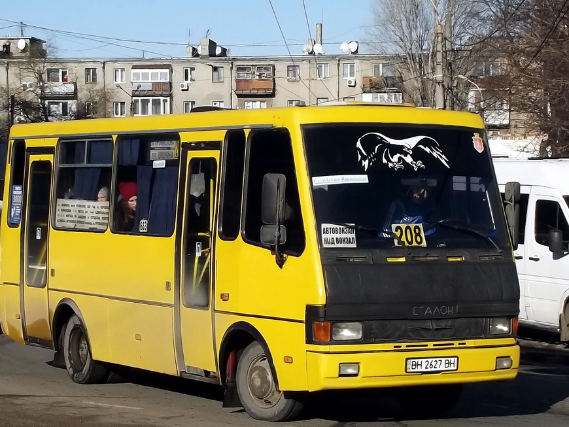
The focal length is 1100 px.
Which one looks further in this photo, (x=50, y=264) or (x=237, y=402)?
(x=50, y=264)

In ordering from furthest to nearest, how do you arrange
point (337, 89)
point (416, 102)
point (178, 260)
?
point (337, 89)
point (416, 102)
point (178, 260)

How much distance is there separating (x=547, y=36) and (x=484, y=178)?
49.8 ft

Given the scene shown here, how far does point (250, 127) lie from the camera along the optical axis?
8738mm

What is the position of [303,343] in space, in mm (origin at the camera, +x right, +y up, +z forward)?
(134, -934, 7903)

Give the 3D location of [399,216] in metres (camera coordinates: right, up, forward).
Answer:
(0.87, -0.02, 8.26)

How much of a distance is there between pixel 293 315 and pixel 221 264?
106 cm

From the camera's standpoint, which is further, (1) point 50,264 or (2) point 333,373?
(1) point 50,264

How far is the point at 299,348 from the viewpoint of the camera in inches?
312

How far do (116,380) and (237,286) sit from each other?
3197mm

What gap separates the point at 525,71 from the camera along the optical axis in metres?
24.7

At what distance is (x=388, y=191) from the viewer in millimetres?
8270

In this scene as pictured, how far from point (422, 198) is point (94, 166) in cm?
388

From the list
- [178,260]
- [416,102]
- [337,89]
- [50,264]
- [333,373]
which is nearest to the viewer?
[333,373]

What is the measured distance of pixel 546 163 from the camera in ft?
48.3

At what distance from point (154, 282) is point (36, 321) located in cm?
263

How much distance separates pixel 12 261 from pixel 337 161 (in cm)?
532

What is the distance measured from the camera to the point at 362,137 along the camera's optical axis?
27.5ft

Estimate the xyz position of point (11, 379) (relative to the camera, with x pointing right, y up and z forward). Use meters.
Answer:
(-2.81, -1.71, 11.29)

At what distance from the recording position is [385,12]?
47.6 m

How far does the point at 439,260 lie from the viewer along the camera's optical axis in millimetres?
8252

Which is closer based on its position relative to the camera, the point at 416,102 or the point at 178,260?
the point at 178,260

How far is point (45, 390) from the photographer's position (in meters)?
10.6
